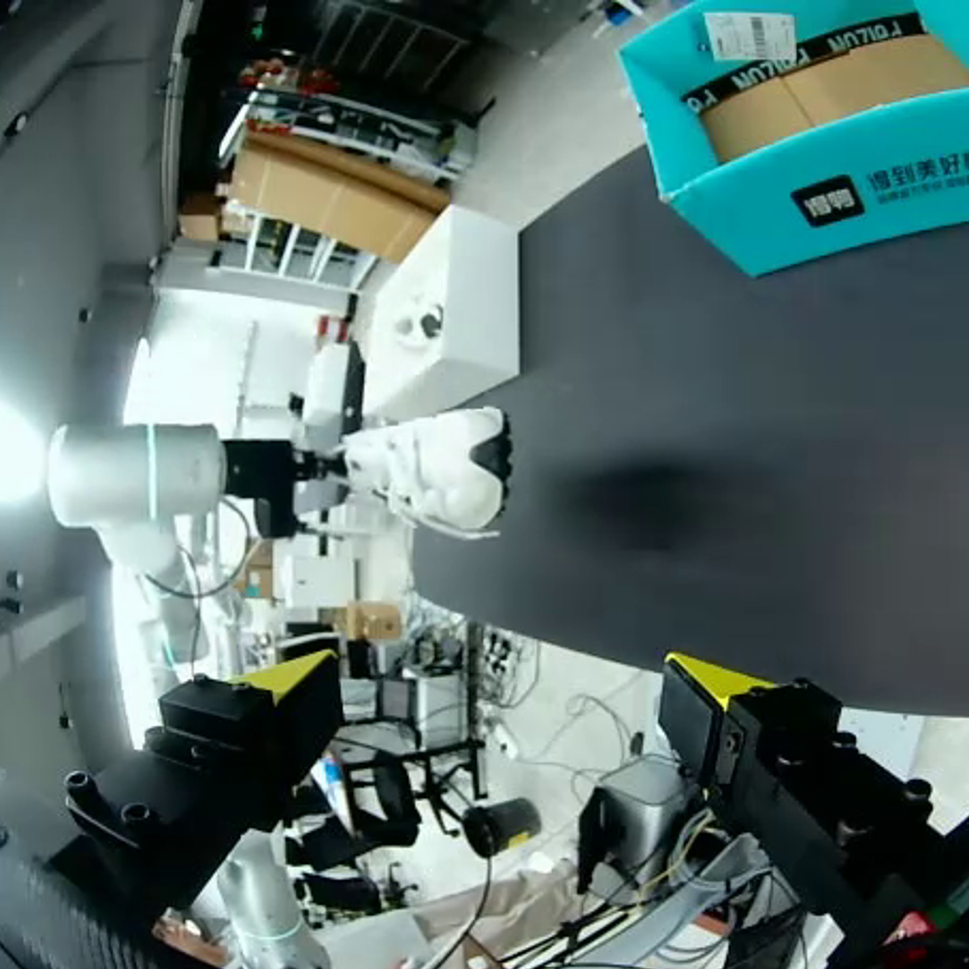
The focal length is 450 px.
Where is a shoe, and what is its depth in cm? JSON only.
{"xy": [441, 467], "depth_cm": 34.8}
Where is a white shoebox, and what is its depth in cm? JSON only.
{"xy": [446, 314], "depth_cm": 62.8}
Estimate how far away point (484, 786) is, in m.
2.045
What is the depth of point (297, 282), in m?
4.343
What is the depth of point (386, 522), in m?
3.415
